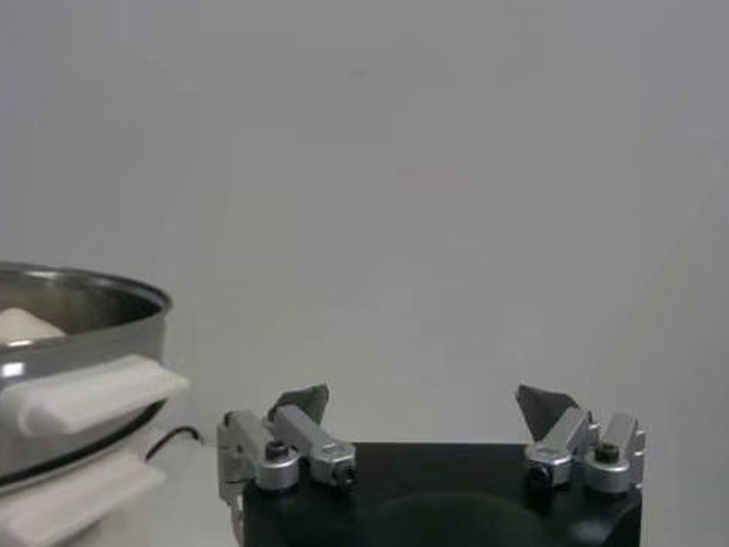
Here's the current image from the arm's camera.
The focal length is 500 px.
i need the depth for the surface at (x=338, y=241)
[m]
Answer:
It's about 0.560 metres away.
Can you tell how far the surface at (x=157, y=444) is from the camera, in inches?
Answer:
I'd say 23.5 inches.
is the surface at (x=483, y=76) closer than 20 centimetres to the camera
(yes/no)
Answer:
No
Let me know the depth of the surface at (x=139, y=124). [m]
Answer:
0.651 metres from the camera.
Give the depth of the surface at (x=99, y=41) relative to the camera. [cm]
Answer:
Its depth is about 67.1 centimetres.
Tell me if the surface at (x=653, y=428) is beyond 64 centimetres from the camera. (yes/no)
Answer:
No
